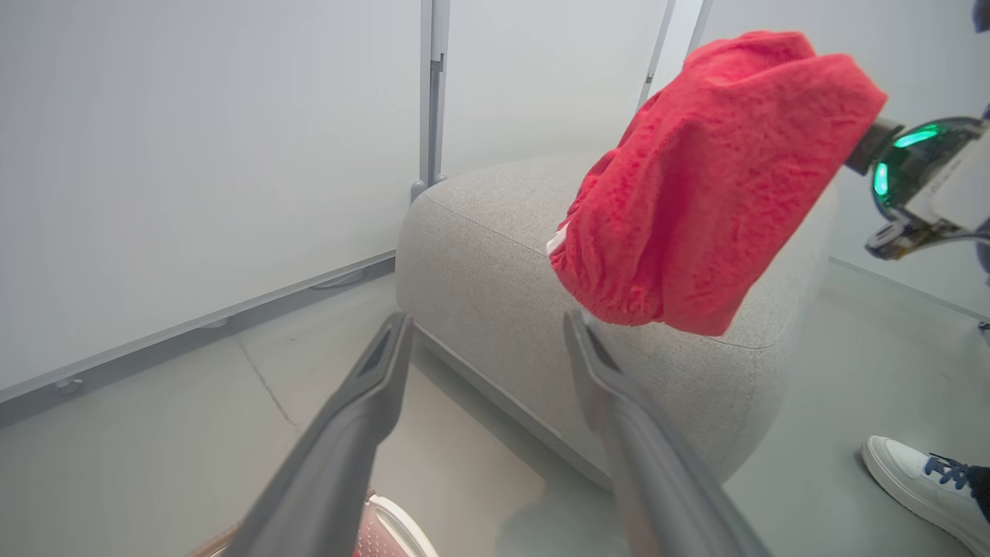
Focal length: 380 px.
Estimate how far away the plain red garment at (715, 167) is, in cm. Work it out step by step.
Real span ≈ 15.8 cm
Endpoints: (607, 321), (806, 40)
Apparent span = sqrt((806 - 607)^2 + (321 - 40)^2) = 344 px
Depth = focal length * real span / apparent span = 380 * 15.8 / 344 = 17.5 cm
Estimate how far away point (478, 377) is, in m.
0.576
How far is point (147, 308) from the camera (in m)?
0.578
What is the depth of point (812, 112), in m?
0.150
